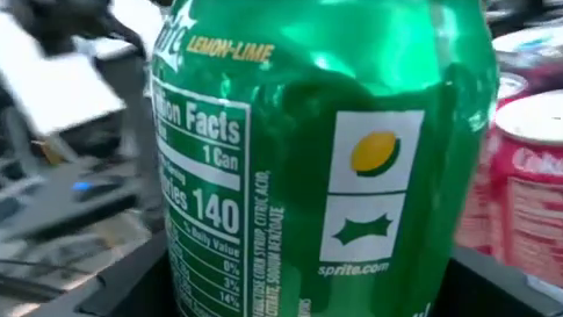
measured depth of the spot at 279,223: 6.1 cm
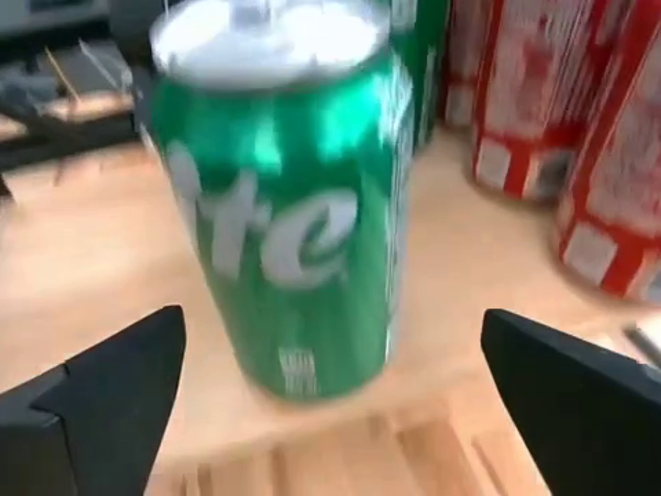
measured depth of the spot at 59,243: 23.7 cm
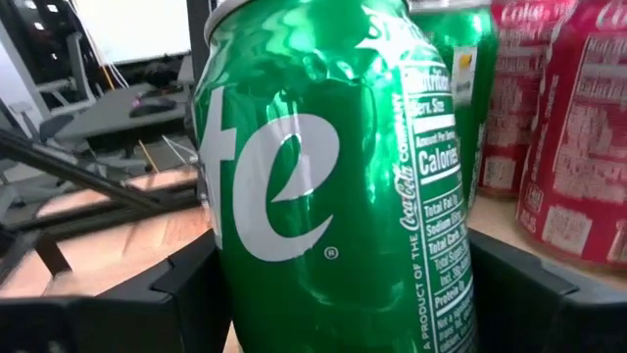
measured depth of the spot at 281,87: 6.2 cm
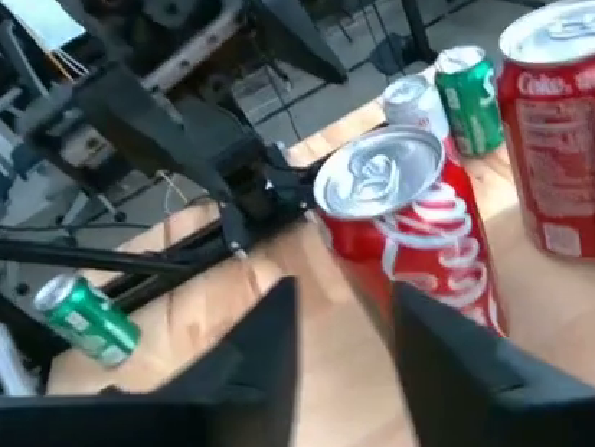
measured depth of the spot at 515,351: 7.0 cm
